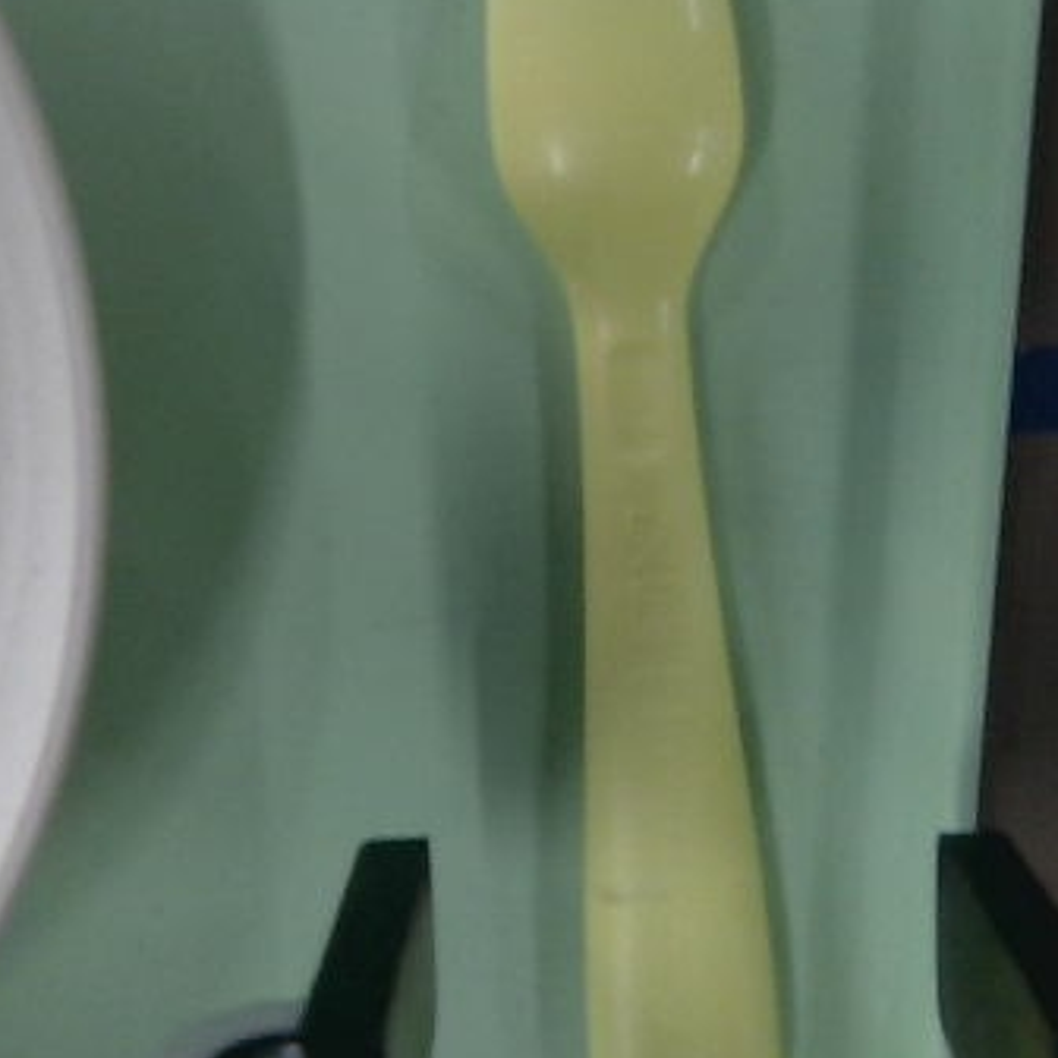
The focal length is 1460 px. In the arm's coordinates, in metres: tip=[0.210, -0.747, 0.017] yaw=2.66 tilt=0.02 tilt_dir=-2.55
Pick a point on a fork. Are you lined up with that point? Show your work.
Fork: at (612, 39)
Going straight down, the gripper lands at: (677, 889)
Gap right in the image: about -0.006 m
Gap up in the image: about 0.096 m
Image right, in the arm's axes = (cos(yaw), sin(yaw)) = (cos(2.66), sin(2.66)) = (-0.886, 0.463)
Image up, in the arm's axes = (-sin(yaw), cos(yaw)) = (-0.463, -0.886)
Move = gap right * image right + gap up * image up = -0.006 * (-0.886, 0.463) + 0.096 * (-0.463, -0.886) = (-0.039, -0.088) m
Goal = tip + move = (0.210, -0.747) + (-0.039, -0.088) = (0.171, -0.835) m
Distance to move = sqrt((-0.039)^2 + (-0.088)^2) = 0.096 m
Lined up (within 0.02 m)? 0.096 >= 0.02, so no
